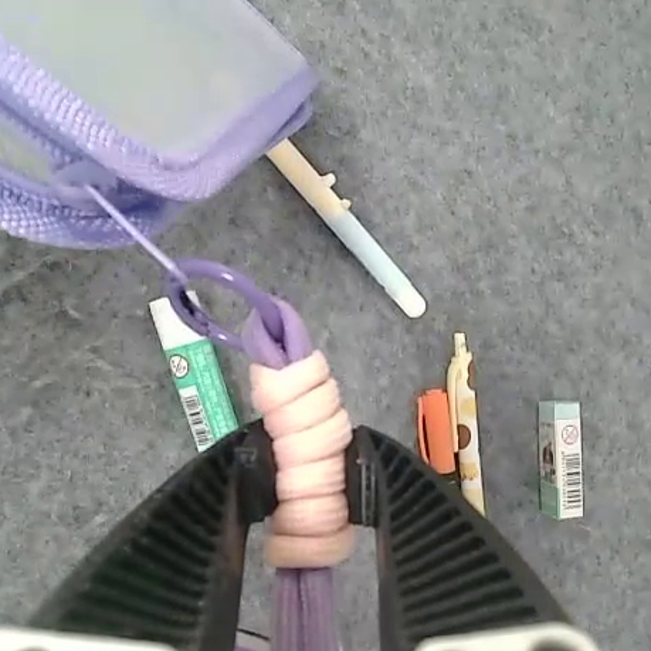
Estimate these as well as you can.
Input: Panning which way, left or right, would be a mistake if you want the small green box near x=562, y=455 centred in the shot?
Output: left
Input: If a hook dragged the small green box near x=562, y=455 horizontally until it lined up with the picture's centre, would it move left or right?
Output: left
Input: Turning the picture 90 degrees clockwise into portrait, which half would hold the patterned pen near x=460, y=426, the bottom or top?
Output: bottom
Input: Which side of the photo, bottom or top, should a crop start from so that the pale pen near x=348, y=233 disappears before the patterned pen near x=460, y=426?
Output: top
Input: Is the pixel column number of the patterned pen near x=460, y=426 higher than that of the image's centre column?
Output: yes
